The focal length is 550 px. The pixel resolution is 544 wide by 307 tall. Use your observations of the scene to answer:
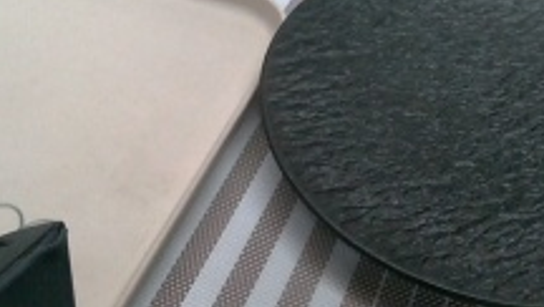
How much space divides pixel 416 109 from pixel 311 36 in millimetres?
63

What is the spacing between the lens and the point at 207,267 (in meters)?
0.218

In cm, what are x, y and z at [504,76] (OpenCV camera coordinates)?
(11.2, -3.6, 26.5)

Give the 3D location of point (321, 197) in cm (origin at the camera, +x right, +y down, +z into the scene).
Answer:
(1.9, 1.7, 21.2)

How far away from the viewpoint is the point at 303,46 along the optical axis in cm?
26.8

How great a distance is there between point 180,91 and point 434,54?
0.417 feet

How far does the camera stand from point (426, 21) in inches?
11.25

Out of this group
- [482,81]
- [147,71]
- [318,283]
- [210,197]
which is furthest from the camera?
[147,71]

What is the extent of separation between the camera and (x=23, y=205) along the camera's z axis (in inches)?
9.34

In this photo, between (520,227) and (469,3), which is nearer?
(520,227)

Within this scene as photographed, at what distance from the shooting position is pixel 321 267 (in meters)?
0.217

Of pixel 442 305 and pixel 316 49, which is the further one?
pixel 316 49

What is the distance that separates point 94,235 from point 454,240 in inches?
5.70

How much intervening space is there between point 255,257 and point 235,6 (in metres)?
0.154

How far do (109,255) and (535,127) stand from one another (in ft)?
0.633

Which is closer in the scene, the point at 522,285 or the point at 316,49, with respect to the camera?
the point at 522,285

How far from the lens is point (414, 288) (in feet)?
0.689

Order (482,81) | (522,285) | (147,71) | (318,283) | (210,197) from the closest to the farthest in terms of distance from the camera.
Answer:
1. (522,285)
2. (318,283)
3. (210,197)
4. (482,81)
5. (147,71)

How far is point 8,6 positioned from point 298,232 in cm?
21.8

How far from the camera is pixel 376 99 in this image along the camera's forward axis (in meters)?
0.254

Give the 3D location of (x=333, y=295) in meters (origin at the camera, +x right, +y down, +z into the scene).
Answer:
(0.024, 0.056, 0.209)

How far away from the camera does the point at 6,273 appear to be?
7.5 centimetres

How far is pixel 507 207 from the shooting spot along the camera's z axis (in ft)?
0.707
